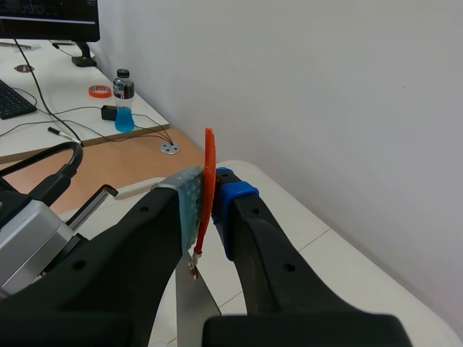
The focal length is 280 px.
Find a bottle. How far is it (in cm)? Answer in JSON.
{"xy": [123, 87], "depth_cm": 95.7}
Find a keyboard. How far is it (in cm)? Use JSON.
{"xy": [13, 105], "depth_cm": 101.5}
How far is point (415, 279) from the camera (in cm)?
62.8
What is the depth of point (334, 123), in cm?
65.9
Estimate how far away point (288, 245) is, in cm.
7.4
